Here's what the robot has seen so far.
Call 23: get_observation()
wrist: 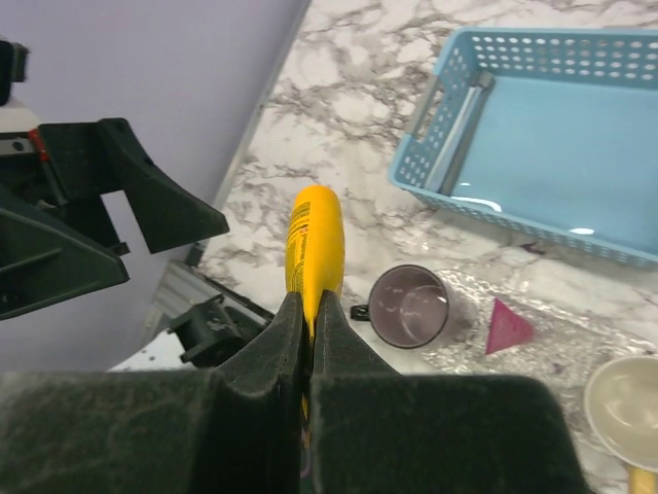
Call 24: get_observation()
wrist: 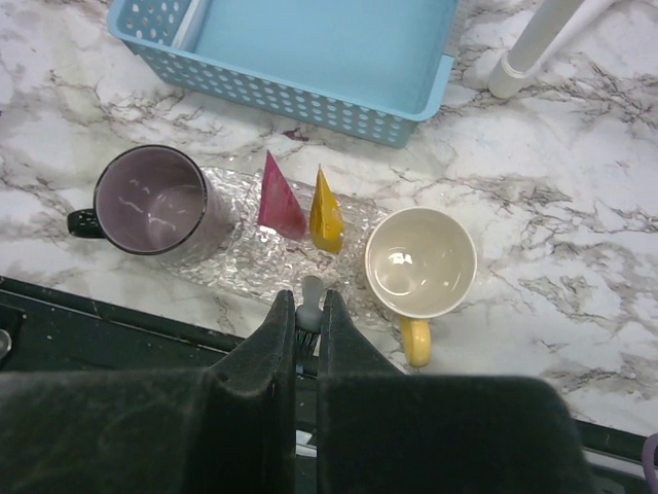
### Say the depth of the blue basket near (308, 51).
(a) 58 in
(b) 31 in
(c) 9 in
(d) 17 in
d

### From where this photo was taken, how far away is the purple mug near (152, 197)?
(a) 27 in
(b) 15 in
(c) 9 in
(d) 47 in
b

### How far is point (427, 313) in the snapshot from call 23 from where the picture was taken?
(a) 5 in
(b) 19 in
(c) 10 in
b

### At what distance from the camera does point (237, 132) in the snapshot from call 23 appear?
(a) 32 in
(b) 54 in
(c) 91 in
a

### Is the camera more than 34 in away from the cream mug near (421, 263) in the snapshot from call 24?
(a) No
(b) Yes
a

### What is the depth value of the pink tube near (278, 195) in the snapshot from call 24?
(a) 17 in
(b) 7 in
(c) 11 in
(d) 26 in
c

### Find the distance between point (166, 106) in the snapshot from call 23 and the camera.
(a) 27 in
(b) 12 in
a

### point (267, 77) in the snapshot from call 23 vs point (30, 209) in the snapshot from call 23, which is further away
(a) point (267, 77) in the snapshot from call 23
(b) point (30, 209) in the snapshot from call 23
a

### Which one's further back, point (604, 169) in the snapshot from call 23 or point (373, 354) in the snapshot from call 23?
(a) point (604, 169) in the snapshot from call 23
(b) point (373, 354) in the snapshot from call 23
a

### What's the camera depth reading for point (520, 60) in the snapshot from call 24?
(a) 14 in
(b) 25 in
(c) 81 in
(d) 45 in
a

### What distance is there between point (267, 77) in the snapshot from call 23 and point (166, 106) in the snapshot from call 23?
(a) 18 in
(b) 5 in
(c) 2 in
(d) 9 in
d

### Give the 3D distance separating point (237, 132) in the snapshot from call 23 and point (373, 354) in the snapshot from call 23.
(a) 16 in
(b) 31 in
b

